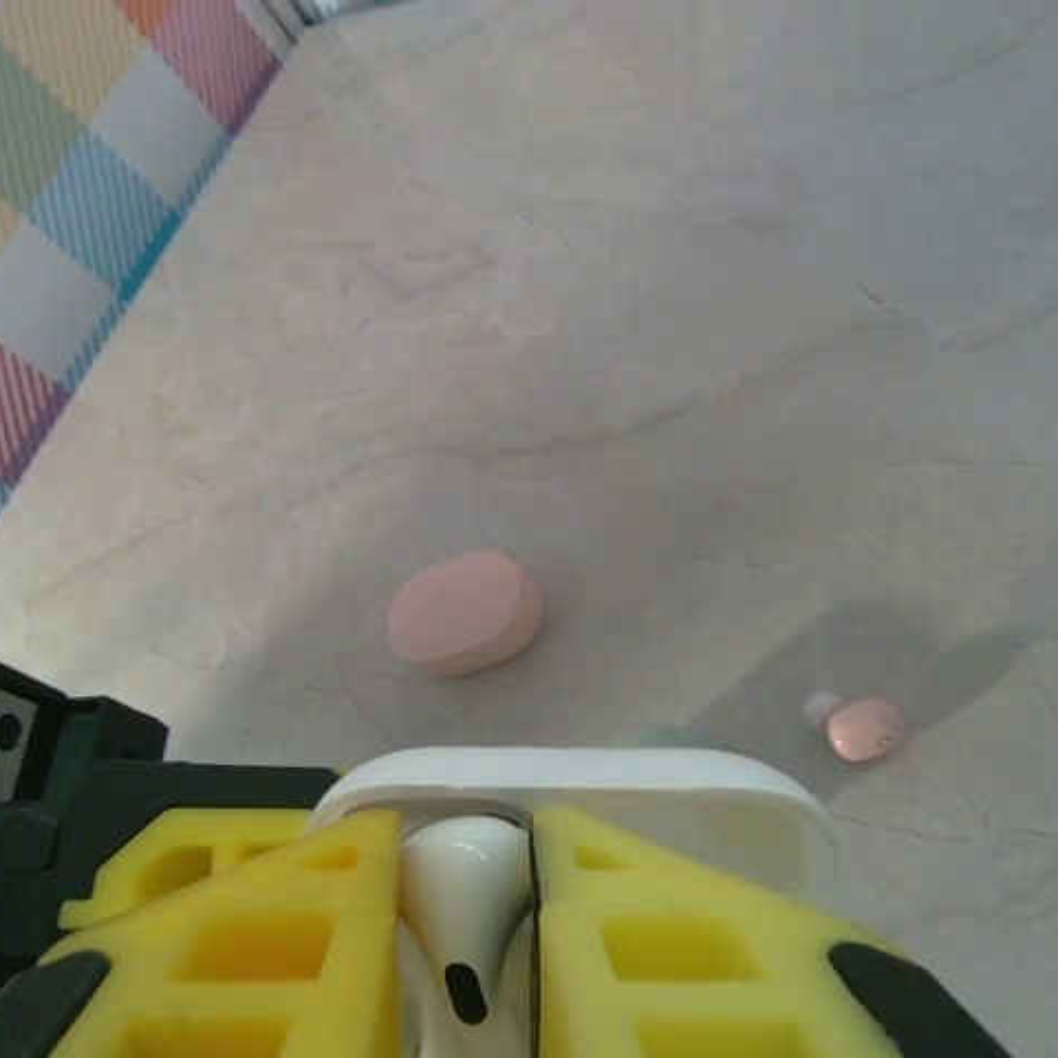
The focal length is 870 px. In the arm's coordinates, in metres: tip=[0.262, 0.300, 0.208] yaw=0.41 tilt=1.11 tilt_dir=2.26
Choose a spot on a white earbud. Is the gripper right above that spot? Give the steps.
White earbud: at (463, 940)
Spot straight below the gripper: (466, 858)
Gap right in the picture ≈ 0.004 m
Gap up in the picture ≈ -0.009 m
Picture right, in the arm's axes = (cos(yaw), sin(yaw)) = (cos(0.41), sin(0.41)) = (0.917, 0.399)
Picture up, in the arm's axes = (-sin(yaw), cos(yaw)) = (-0.399, 0.917)
Move = gap right × picture right + gap up × picture up = 0.004 × (0.917, 0.399) + (-0.009) × (-0.399, 0.917) = (0.007, -0.007) m
New position = tip + move = (0.262, 0.300) + (0.007, -0.007) = (0.269, 0.293) m
Length of the move = √(0.007² + (-0.007)²) = 0.010 m
Lined up (within 0.02 m)? 0.010 < 0.02, so yes
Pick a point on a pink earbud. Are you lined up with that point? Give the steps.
Pink earbud: at (860, 726)
Spot straight below the gripper: (466, 858)
Gap right in the picture ≈ 0.031 m
Gap up in the picture ≈ 0.067 m
Picture right, in the arm's axes = (cos(yaw), sin(yaw)) = (cos(0.41), sin(0.41)) = (0.917, 0.399)
Picture up, in the arm's axes = (-sin(yaw), cos(yaw)) = (-0.399, 0.917)
Move = gap right × picture right + gap up × picture up = 0.031 × (0.917, 0.399) + 0.067 × (-0.399, 0.917) = (0.002, 0.074) m
New position = tip + move = (0.262, 0.300) + (0.002, 0.074) = (0.264, 0.374) m
Length of the move = √(0.002² + 0.074²) = 0.074 m
Lined up (within 0.02 m)? 0.074 ≥ 0.02, so no
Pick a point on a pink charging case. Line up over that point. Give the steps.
Pink charging case: at (463, 613)
Spot straight below the gripper: (466, 858)
Gap right in the picture ≈ -0.091 m
Gap up in the picture ≈ 0.131 m
Picture right, in the arm's axes = (cos(yaw), sin(yaw)) = (cos(0.41), sin(0.41)) = (0.917, 0.399)
Picture up, in the arm's axes = (-sin(yaw), cos(yaw)) = (-0.399, 0.917)
Move = gap right × picture right + gap up × picture up = -0.091 × (0.917, 0.399) + 0.131 × (-0.399, 0.917) = (-0.136, 0.084) m
New position = tip + move = (0.262, 0.300) + (-0.136, 0.084) = (0.126, 0.384) m
Length of the move = √((-0.136)² + 0.084²) = 0.160 m
Lined up already (within 0.02 m)? 0.160 ≥ 0.02, so no
